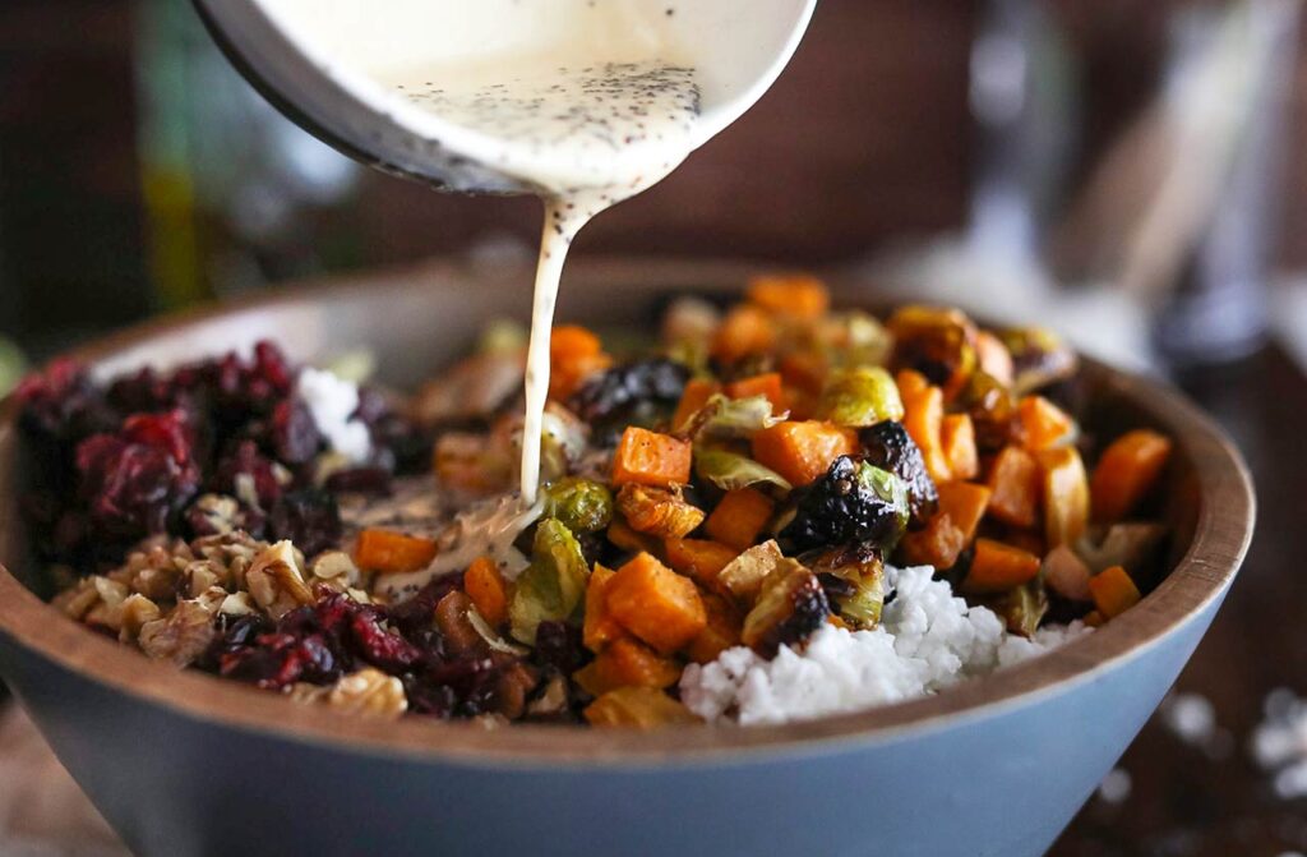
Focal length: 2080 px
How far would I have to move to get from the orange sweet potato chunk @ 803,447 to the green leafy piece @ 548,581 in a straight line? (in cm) 6.3 cm
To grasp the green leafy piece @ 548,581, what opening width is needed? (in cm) 1.4 cm
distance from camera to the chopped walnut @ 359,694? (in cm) 39.9 cm
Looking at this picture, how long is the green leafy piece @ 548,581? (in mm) 26 mm
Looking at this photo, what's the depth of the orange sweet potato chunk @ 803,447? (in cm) 45.4 cm
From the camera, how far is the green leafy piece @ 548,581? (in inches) 17.4 in
